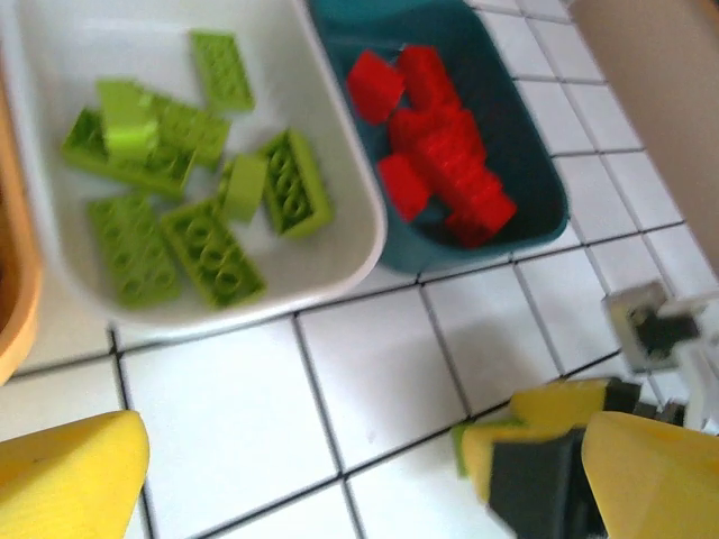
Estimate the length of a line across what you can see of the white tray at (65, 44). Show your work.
Actual size ≈ 16.5 cm
Opposite edges: (28, 181), (349, 117)
Size in pixels = √((349 − 28)² + (181 − 117)²) = 327 px
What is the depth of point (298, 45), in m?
0.290
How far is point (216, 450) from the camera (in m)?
0.233
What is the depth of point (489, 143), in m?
0.377
